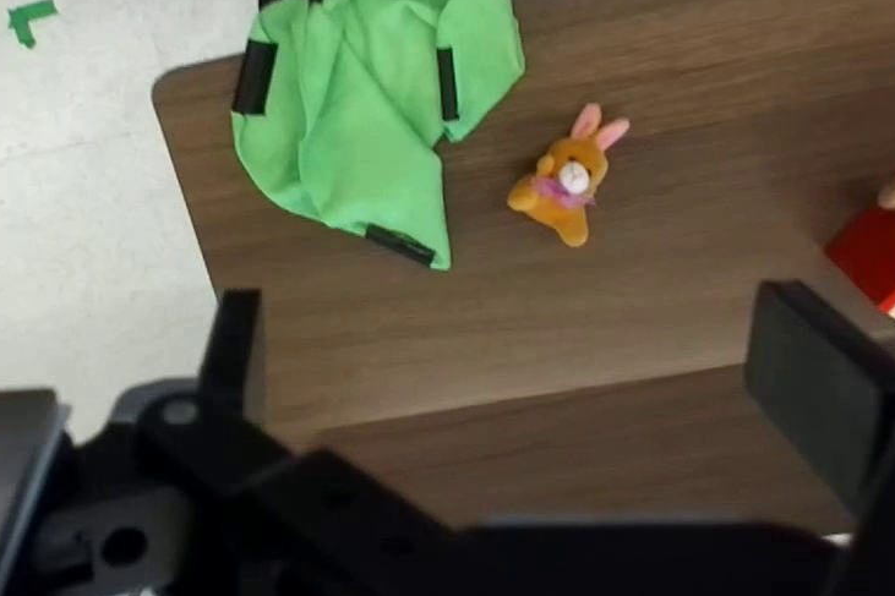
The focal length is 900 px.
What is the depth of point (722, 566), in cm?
8.7
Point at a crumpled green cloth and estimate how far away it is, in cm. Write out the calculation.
Position in the image: (378, 85)
Edges: (253, 18), (493, 109)
Apparent size = √((493 − 253)² + (109 − 18)²) = 257 px
Real size ≈ 16.4 cm
Distance = focal length × real size / apparent size = 900 × 16.4 / 257 = 57.4 cm
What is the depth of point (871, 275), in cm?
54.6
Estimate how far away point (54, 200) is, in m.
1.468
